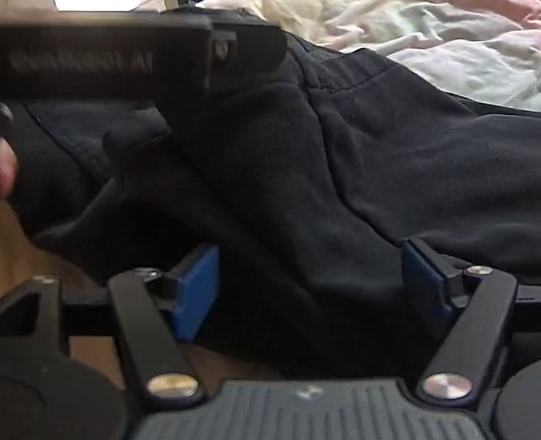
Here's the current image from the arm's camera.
The distance from the camera to pixel (313, 409) is 6 cm.
The estimated depth of pixel (3, 375) from the camera is 6 cm.
The distance from the camera to pixel (163, 366) is 7 cm.
The distance between the lens and pixel (451, 3) is 50 cm.
From the look of it, pixel (439, 24) is 47 cm from the camera.
Looking through the camera, pixel (44, 341) is about 7 cm away.
From the look of it, pixel (11, 365) is 6 cm from the camera.
